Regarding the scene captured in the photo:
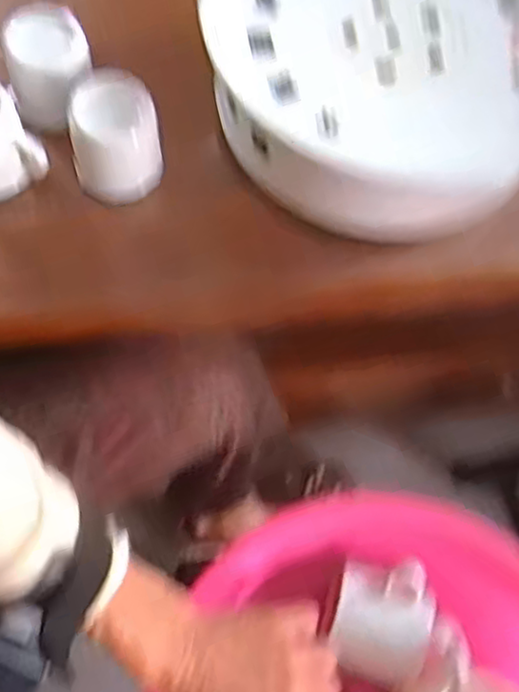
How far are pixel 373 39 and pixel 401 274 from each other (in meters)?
0.14

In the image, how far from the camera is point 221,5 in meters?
0.39

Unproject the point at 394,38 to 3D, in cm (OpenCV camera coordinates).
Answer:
(8.0, -18.4, 41.6)

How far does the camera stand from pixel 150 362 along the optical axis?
41.7 cm

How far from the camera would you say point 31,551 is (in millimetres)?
313

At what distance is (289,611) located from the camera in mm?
458

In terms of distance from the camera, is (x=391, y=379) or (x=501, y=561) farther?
(x=391, y=379)

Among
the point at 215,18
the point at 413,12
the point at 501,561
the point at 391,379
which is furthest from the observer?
the point at 391,379

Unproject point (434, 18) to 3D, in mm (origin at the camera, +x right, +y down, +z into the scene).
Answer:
(104, -197, 420)

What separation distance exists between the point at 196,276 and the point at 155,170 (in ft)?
0.23

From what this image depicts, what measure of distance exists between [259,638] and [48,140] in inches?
13.14

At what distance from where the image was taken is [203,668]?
1.278ft

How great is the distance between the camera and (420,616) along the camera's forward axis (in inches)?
19.67

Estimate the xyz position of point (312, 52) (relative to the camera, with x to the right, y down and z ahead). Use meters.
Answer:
(0.030, -0.173, 0.406)

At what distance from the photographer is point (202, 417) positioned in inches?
17.01

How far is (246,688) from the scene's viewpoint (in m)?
0.39

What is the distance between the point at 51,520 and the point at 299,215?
0.759 feet

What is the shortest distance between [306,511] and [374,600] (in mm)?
83

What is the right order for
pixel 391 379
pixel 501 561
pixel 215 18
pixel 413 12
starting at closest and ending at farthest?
pixel 215 18 < pixel 413 12 < pixel 501 561 < pixel 391 379

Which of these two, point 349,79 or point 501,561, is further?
point 501,561

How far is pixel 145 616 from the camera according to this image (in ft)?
1.25

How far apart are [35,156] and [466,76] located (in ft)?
0.84
